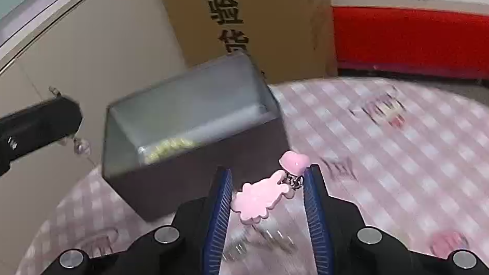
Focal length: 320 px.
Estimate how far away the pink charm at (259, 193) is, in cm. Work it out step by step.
Real size ≈ 1.4 cm
Endpoints: (248, 183), (273, 207)
Size in the image = √((273 − 248)² + (207 − 183)²) = 35 px
Depth = focal length × real size ÷ size in the image = 320 × 1.4 ÷ 35 = 12.8 cm
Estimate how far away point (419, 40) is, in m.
1.12
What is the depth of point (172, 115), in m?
0.31
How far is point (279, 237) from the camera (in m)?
0.22
